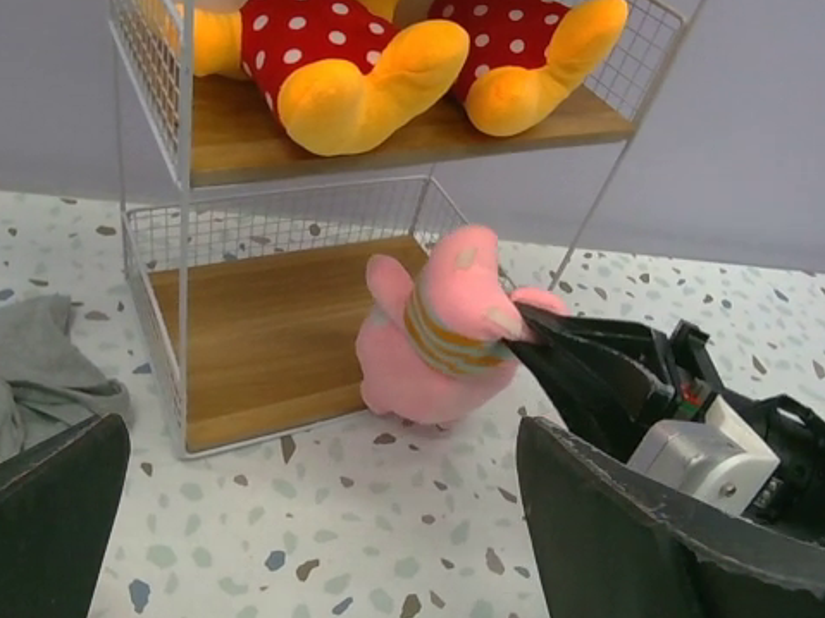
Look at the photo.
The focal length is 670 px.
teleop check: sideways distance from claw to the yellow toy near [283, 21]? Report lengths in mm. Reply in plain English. Best guess: 25 mm to the left.
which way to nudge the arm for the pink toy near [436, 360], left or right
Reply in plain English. Right, no doubt.
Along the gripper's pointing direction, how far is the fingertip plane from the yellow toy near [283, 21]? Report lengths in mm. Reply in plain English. 236 mm.
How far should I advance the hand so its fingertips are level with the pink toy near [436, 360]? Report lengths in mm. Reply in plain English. About 194 mm, forward only.
